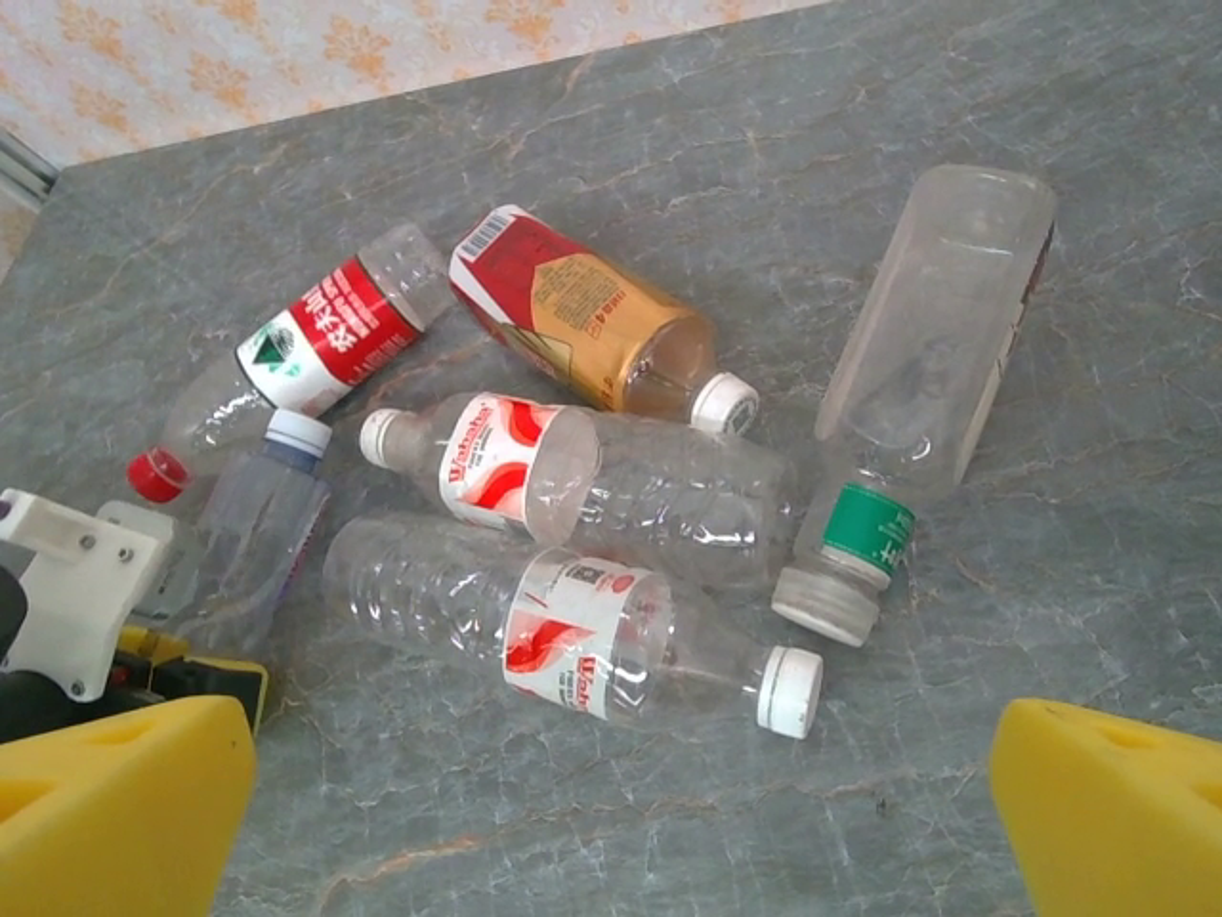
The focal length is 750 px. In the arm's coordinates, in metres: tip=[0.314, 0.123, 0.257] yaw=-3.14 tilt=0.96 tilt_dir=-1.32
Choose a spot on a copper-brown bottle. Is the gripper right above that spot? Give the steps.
Copper-brown bottle: pixel (583, 308)
Spot straight below the gripper: (822, 796)
Gap right in the image ≈ -0.080 m
Gap up in the image ≈ 0.210 m
Image right, in the arm's axes = (cos(yaw), sin(yaw)) = (cos(-3.14), sin(-3.14)) = (-1.000, -0.002)
Image up, in the arm's axes = (-sin(yaw), cos(yaw)) = (0.002, -1.000)
Move = gap right × image right + gap up × image up = -0.080 × (-1.000, -0.002) + 0.210 × (0.002, -1.000) = (0.080, -0.210) m
New position = tip + move = (0.314, 0.123) + (0.080, -0.210) = (0.394, -0.087) m
Length of the move = √(0.080² + (-0.210)²) = 0.225 m
Lined up (within 0.02 m)? 0.225 ≥ 0.02, so no
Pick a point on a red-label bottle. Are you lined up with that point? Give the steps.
Red-label bottle: pixel (327, 335)
Spot straight below the gripper: (822, 796)
Gap right in the image ≈ -0.234 m
Gap up in the image ≈ 0.233 m
Image right, in the arm's axes = (cos(yaw), sin(yaw)) = (cos(-3.14), sin(-3.14)) = (-1.000, -0.002)
Image up, in the arm's axes = (-sin(yaw), cos(yaw)) = (0.002, -1.000)
Move = gap right × image right + gap up × image up = -0.234 × (-1.000, -0.002) + 0.233 × (0.002, -1.000) = (0.234, -0.233) m
New position = tip + move = (0.314, 0.123) + (0.234, -0.233) = (0.548, -0.110) m
Length of the move = √(0.234² + (-0.233)²) = 0.330 m
Lined up (within 0.02 m)? 0.330 ≥ 0.02, so no
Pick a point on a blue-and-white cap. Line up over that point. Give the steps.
Blue-and-white cap: pixel (293, 436)
Spot straight below the gripper: (822, 796)
Gap right in the image ≈ -0.255 m
Gap up in the image ≈ 0.179 m
Image right, in the arm's axes = (cos(yaw), sin(yaw)) = (cos(-3.14), sin(-3.14)) = (-1.000, -0.002)
Image up, in the arm's axes = (-sin(yaw), cos(yaw)) = (0.002, -1.000)
Move = gap right × image right + gap up × image up = -0.255 × (-1.000, -0.002) + 0.179 × (0.002, -1.000) = (0.255, -0.178) m
New position = tip + move = (0.314, 0.123) + (0.255, -0.178) = (0.569, -0.055) m
Length of the move = √(0.255² + (-0.178)²) = 0.311 m
Lined up already (within 0.02 m)? 0.311 ≥ 0.02, so no
